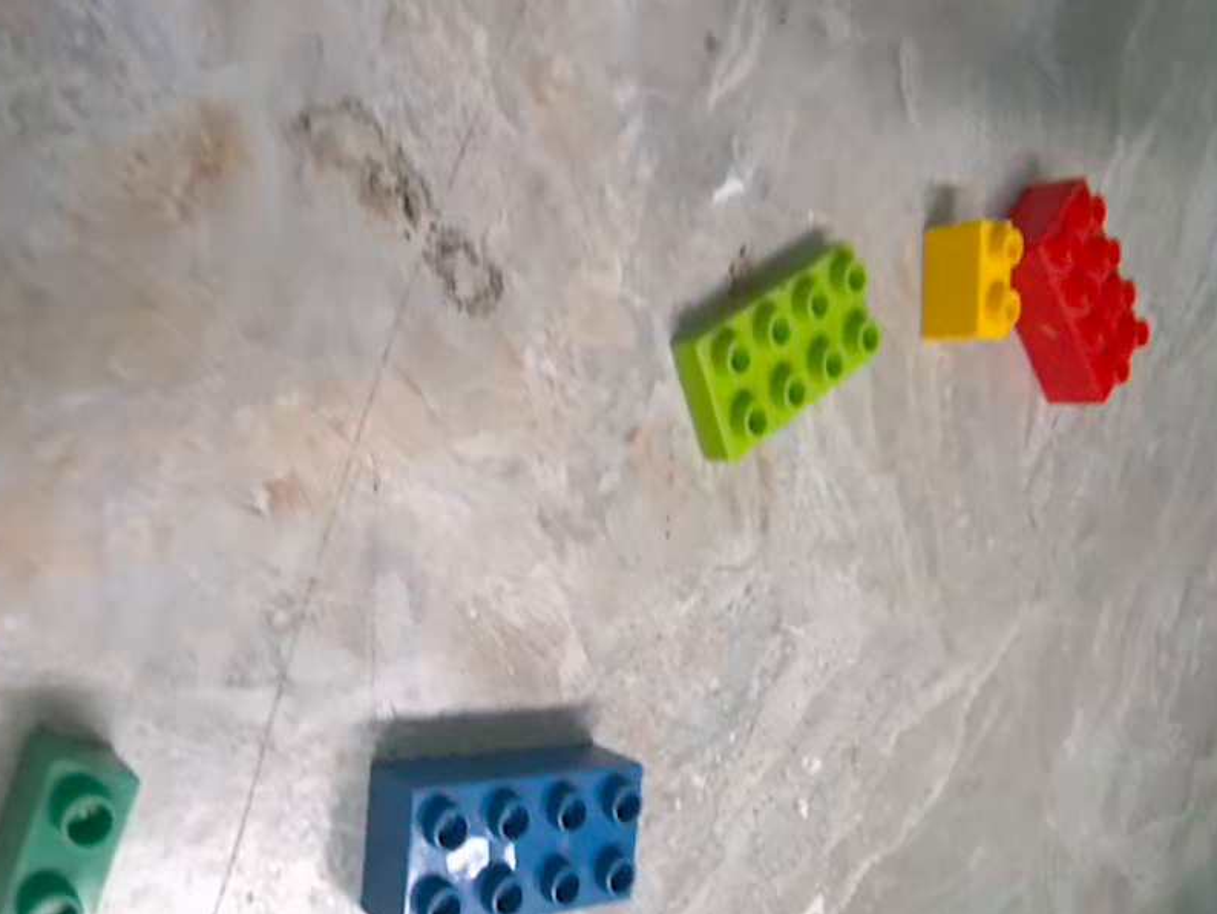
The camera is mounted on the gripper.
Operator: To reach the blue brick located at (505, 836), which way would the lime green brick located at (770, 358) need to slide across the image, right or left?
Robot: left
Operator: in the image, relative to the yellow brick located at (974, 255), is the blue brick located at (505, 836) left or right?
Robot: left
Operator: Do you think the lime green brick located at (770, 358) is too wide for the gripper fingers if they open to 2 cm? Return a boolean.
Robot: true
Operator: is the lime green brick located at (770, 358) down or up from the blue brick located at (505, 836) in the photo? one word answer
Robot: up
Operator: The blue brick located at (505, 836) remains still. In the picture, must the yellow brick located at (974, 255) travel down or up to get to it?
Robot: down
